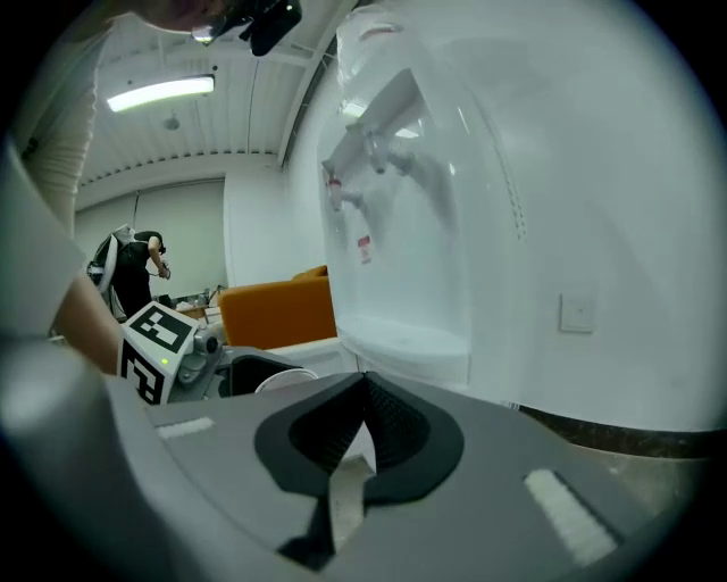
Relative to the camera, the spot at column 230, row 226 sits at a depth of 2211 mm.
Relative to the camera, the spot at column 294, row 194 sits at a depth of 2198 mm.
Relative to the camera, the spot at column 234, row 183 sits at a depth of 2186 mm.
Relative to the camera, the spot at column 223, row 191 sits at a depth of 2248 mm.
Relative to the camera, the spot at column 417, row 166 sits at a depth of 180 mm.
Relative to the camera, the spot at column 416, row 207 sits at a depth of 195 mm.
